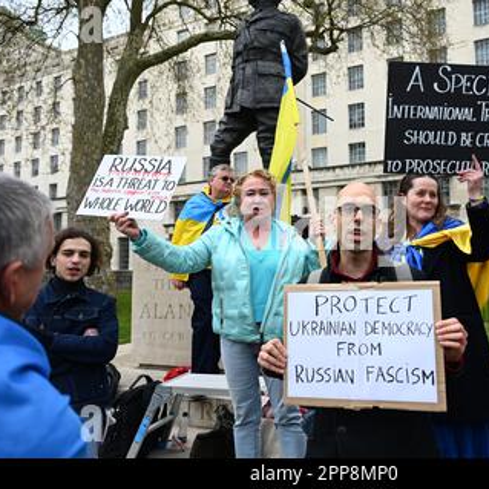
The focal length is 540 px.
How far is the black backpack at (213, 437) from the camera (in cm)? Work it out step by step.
Opposite edges: (220, 404), (220, 458)
True span ≈ 34.4 cm
Span in the image = 458 − 404 = 54 px
Depth = focal length × true span ÷ span in the image = 540 × 34.4 ÷ 54 = 344.0 cm
